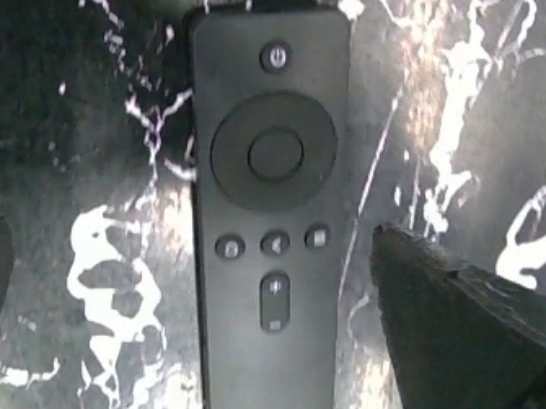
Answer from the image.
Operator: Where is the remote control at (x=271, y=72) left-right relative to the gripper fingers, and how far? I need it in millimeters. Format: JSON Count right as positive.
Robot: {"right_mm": 19}
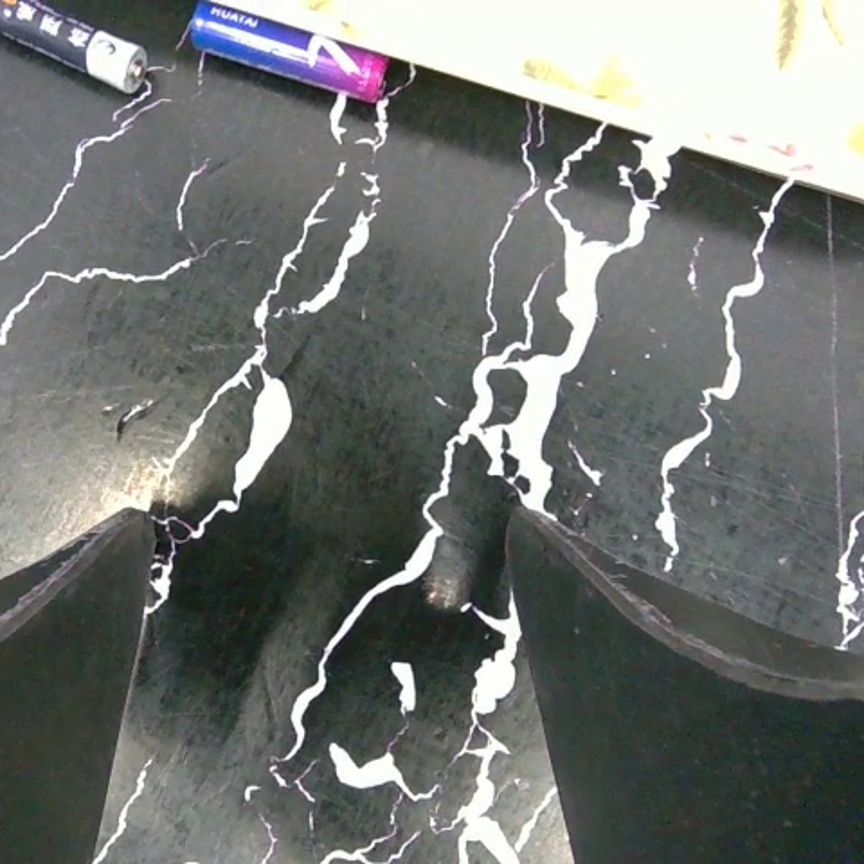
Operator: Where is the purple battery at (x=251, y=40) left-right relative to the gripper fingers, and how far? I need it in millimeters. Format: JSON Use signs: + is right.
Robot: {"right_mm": -17}
